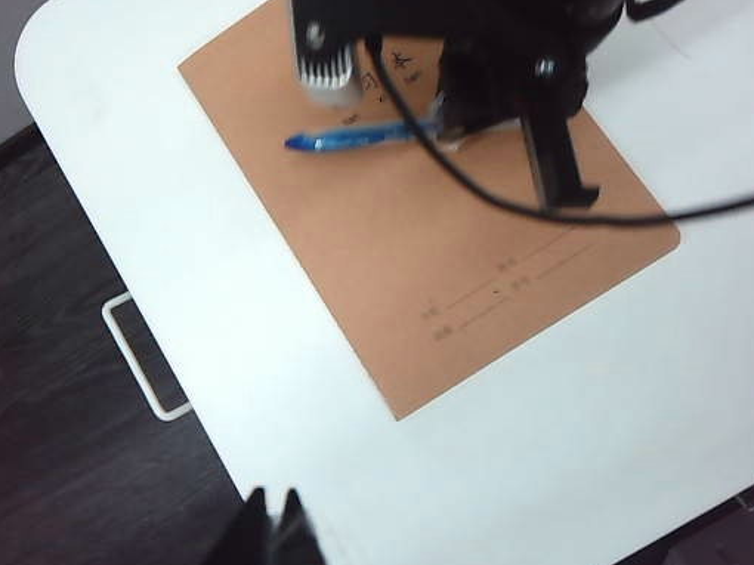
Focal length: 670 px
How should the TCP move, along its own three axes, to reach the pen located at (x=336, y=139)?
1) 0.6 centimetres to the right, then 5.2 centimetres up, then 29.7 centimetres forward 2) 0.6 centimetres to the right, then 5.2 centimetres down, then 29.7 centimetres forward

2

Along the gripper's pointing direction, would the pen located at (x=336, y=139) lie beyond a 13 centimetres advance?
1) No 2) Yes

2

